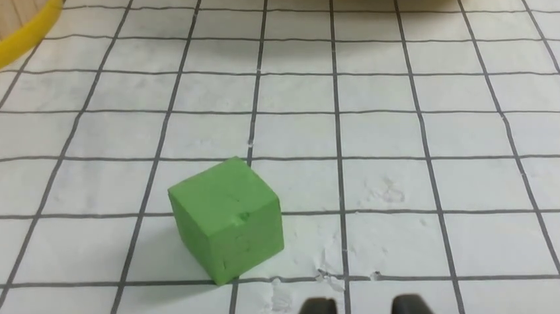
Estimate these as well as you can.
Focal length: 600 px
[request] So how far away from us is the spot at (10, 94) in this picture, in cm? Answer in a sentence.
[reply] The camera sees the spot at (10, 94) at a depth of 38.3cm.
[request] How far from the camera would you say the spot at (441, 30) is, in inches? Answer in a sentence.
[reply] The estimated depth of the spot at (441, 30) from the camera is 16.4in.
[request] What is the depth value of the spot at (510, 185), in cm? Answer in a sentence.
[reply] The spot at (510, 185) is at a depth of 29.9cm.
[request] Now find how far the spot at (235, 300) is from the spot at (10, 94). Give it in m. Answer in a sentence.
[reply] The direct distance between the spot at (10, 94) and the spot at (235, 300) works out to 0.214m.
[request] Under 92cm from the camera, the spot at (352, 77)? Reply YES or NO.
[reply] YES
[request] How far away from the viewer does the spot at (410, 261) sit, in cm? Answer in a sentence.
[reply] The camera is separated from the spot at (410, 261) by 26.6cm.
